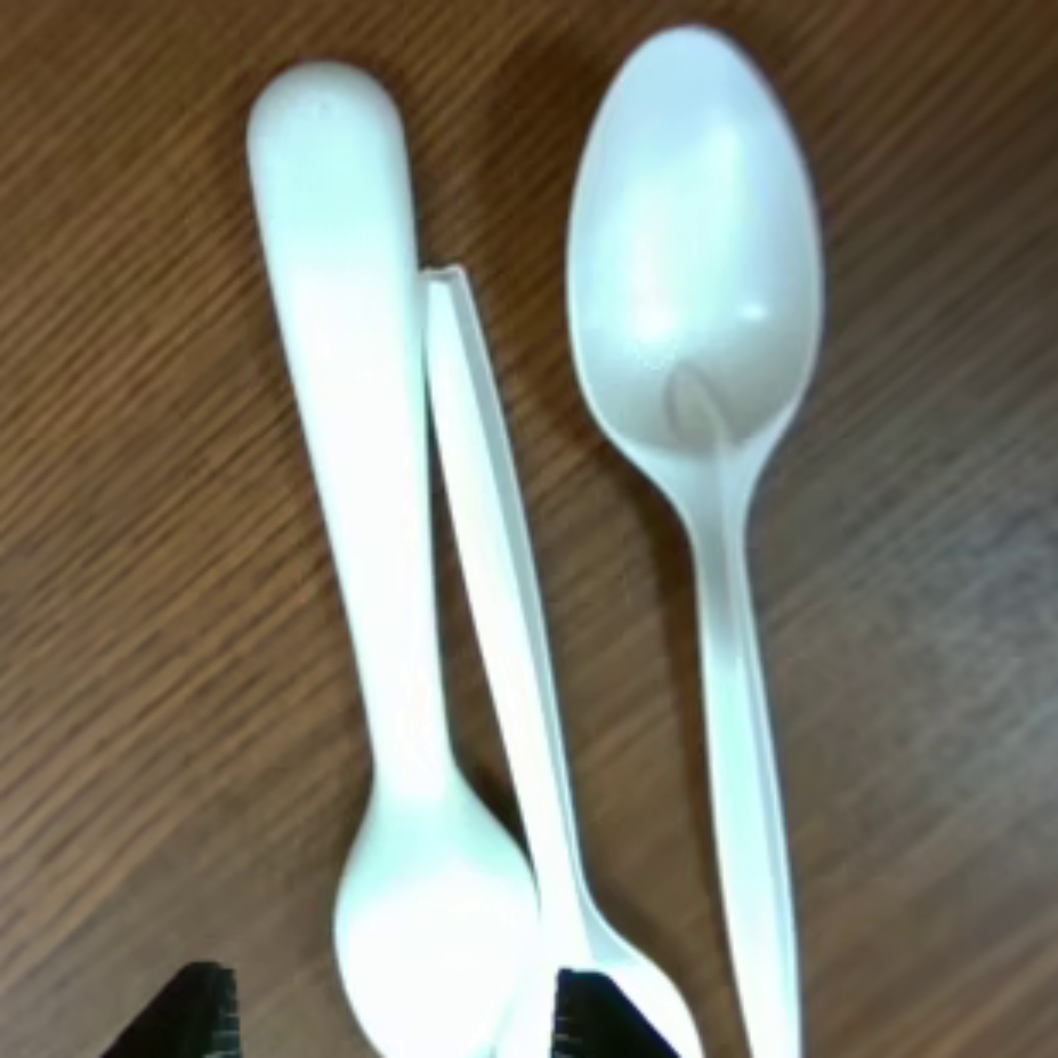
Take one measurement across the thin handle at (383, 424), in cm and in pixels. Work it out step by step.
True span ≈ 1.8 cm
Edges: (305, 435), (427, 418)
Apparent span = √((427 - 305)² + (435 - 418)²) = 123 px
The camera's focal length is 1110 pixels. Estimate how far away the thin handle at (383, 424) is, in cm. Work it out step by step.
Depth = focal length · true span / apparent span = 1110 · 1.8 / 123 = 16.2 cm
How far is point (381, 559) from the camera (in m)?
0.169
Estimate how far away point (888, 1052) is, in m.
0.197
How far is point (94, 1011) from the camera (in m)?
0.181
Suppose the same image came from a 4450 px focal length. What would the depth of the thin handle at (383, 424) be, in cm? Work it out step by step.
Depth = focal length · true span / apparent span = 4450 · 1.8 / 123 = 65.1 cm
